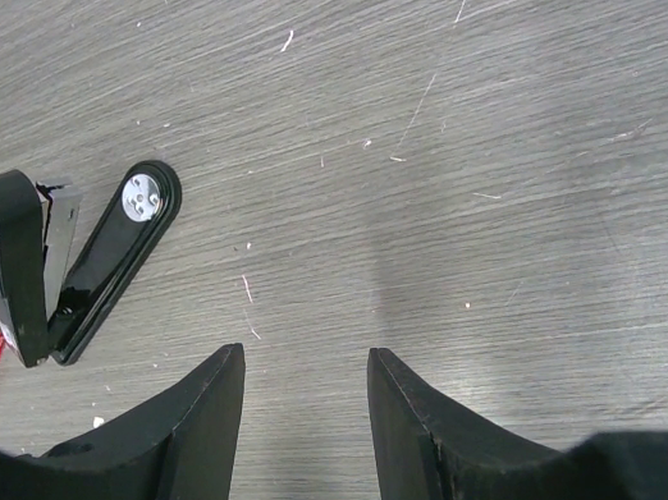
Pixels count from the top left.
gripper advance to level with the stapler seen at (21, 221) (cm)	9.1
the stapler seen at (21, 221) left/right of gripper	left
